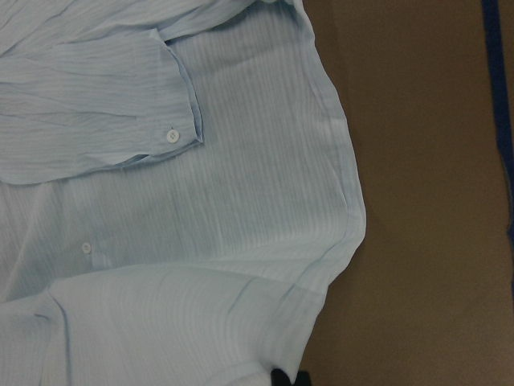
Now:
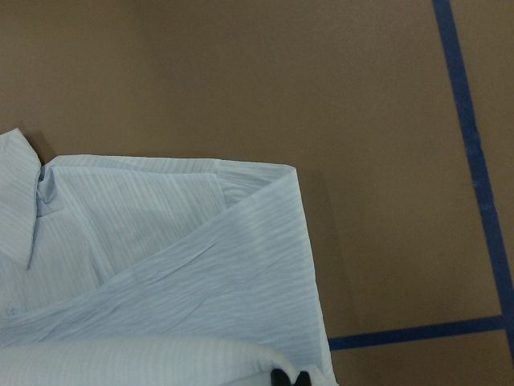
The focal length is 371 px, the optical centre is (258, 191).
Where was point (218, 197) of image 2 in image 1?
out of view
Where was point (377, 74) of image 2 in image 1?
out of view
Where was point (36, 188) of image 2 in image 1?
out of view
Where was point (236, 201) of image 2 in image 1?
out of view
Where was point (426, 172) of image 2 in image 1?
out of view
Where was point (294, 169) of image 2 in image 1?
out of view
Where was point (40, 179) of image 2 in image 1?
out of view
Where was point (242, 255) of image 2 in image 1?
out of view
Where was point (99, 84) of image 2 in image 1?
out of view
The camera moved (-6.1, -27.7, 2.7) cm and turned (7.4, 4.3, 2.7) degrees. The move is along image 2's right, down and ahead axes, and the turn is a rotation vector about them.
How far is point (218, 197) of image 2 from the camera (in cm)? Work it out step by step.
Match in image 1: out of view, so can't triangulate
Estimated depth ≈ 28.4 cm
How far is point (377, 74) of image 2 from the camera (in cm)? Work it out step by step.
Match in image 1: out of view, so can't triangulate
Estimated depth ≈ 25.0 cm
